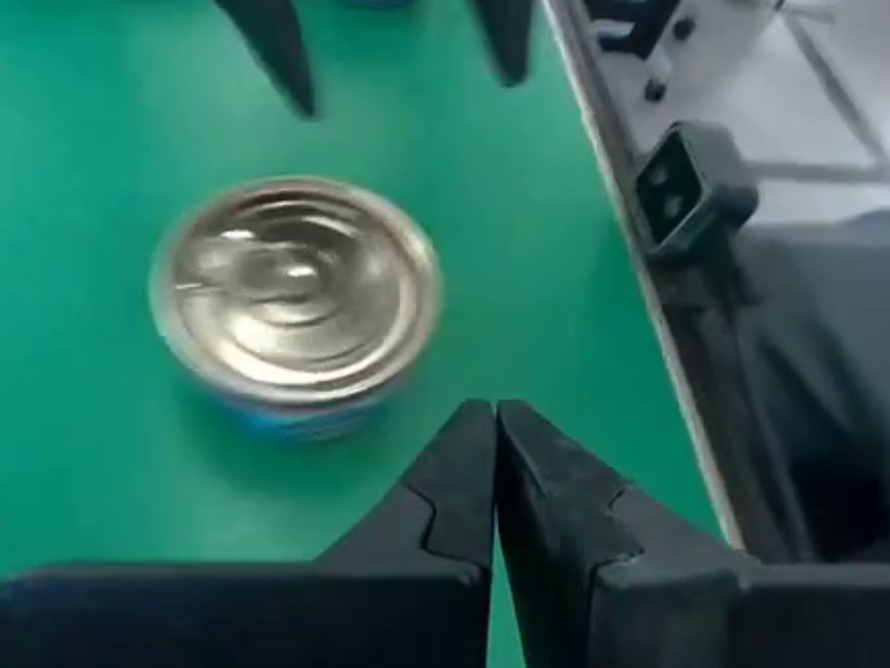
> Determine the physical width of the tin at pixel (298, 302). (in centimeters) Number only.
8.2
